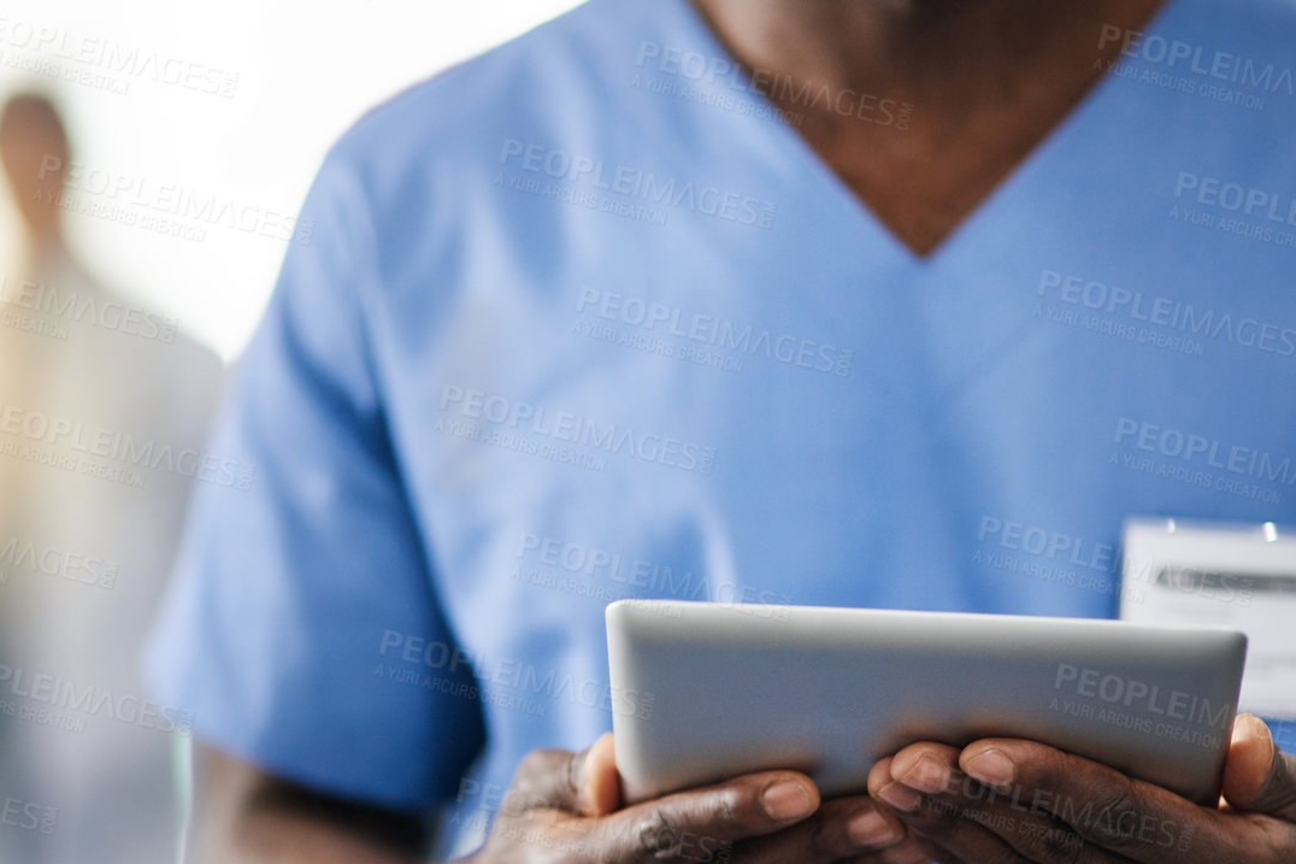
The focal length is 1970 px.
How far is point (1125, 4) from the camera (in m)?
0.877
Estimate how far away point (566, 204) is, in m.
0.885
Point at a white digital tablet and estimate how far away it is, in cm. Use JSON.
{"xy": [908, 693], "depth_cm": 63.2}
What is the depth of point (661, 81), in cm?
90.6
